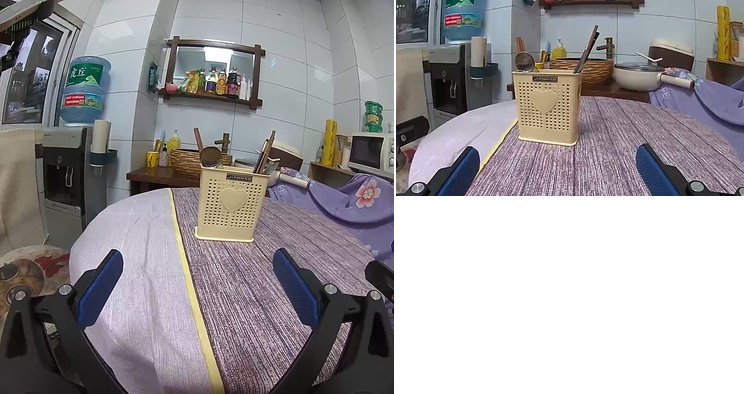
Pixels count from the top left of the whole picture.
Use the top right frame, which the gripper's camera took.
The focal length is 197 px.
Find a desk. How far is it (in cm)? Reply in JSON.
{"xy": [590, 195], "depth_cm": 25.4}
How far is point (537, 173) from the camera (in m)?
0.313
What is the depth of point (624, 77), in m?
0.960
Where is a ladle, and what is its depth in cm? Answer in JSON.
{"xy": [524, 61], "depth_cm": 42.6}
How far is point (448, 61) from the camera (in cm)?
99.2
